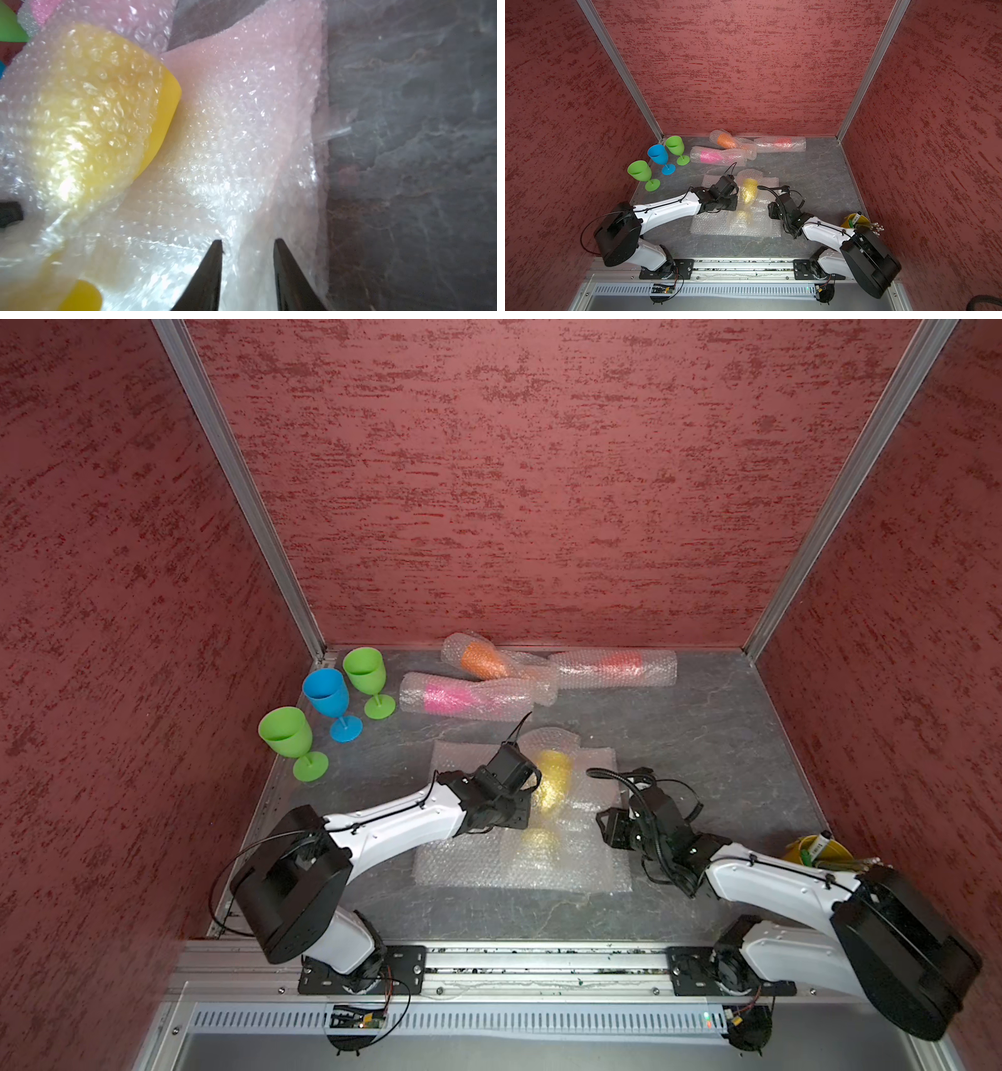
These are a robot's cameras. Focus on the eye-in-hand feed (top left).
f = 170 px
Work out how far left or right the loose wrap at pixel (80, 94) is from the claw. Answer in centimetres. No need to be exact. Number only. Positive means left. +9
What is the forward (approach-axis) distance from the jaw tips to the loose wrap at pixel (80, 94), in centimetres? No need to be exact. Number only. 4
